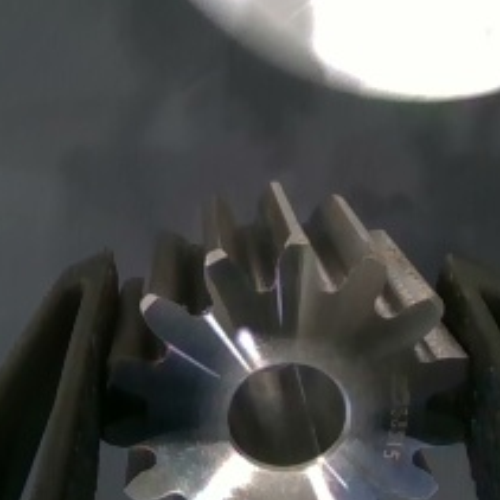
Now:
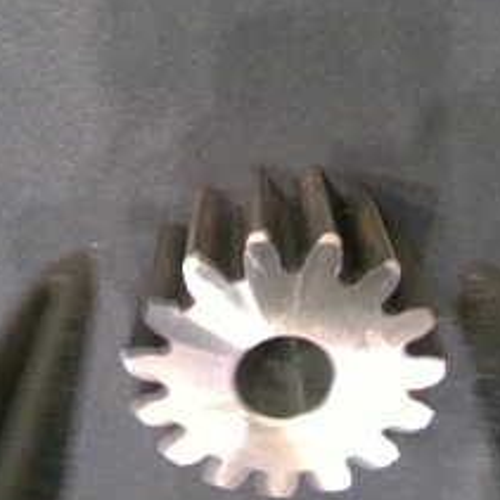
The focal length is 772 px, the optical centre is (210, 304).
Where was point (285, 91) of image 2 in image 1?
[100, 194]
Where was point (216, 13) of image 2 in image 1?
[39, 151]
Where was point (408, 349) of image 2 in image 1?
moved
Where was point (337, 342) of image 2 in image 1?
moved
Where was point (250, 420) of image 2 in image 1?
moved
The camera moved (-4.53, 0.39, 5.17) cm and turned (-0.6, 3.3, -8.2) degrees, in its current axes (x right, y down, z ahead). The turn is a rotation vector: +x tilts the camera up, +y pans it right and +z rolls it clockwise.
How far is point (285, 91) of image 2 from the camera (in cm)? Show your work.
In image 1: (100, 194)
Lens distortion: small
Corrected for the turn = (100, 194) rotated by (0.6, -3.3, 8.2) degrees = (72, 167)
Disparity in x = 72 − 285 = -213 px
Pixels from centre = 72 − 210 = -138 px
Depth = (focal length × move right − pixels from centre × move ahead) ÷ disparity = (772 × (-4.53) − (-138) × 5.17) ÷ (-213) = (-3497.16 − (-713.46)) ÷ (-213) = -2783.7 ÷ (-213) = 13.1 cm
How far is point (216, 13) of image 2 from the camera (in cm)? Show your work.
In image 1: (39, 151)
Lens distortion: small
Corrected for the turn = (39, 151) rotated by (0.6, -3.3, 8.2) degrees = (16, 114)
Disparity in x = 16 − 216 = -200 px
Pixels from centre = 16 − 210 = -194 px
Depth = (focal length × move right − pixels from centre × move ahead) ÷ disparity = (772 × (-4.53) − (-194) × 5.17) ÷ (-200) = (-3497.16 − (-1002.98)) ÷ (-200) = -2494.18 ÷ (-200) = 12.5 cm
